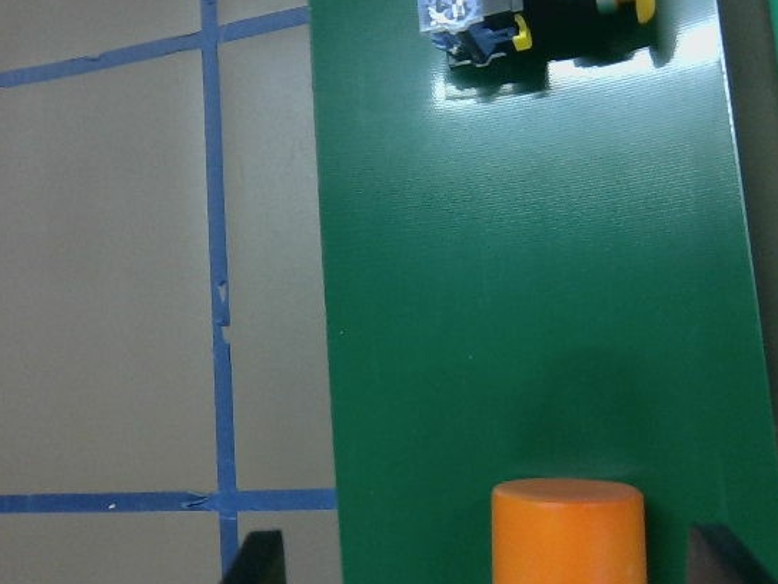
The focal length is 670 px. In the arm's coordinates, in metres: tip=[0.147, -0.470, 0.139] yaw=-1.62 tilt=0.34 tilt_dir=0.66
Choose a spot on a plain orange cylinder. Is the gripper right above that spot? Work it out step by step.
Plain orange cylinder: pixel (568, 536)
Going straight down, the gripper lands at: (506, 513)
Error right in the image ≈ 0.018 m
Error up in the image ≈ -0.006 m
Image right, in the arm's axes = (cos(yaw), sin(yaw)) = (cos(-1.62), sin(-1.62)) = (-0.049, -0.999)
Image up, in the arm's axes = (-sin(yaw), cos(yaw)) = (0.999, -0.049)
Move = error right × image right + error up × image up = 0.018 × (-0.049, -0.999) + (-0.006) × (0.999, -0.049) = (-0.007, -0.018) m
Target = tip + move = (0.147, -0.470) + (-0.007, -0.018) = (0.140, -0.488) m
Length of the move = √((-0.007)² + (-0.018)²) = 0.019 m
Lined up (within 0.02 m)? 0.019 < 0.02, so yes
